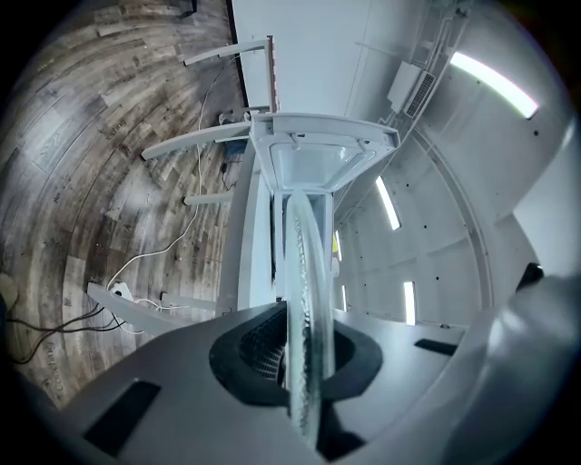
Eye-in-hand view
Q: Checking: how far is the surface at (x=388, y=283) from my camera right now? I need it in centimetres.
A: Maybe 311.7 cm.
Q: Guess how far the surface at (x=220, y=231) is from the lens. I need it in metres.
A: Close to 1.489 m.
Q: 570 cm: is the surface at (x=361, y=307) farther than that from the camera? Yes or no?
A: no
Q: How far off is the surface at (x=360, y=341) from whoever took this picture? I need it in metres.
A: About 0.051 m.
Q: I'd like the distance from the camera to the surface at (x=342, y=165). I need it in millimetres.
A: About 285 mm.
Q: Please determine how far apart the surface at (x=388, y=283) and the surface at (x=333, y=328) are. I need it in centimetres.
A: Approximately 422.5 cm.
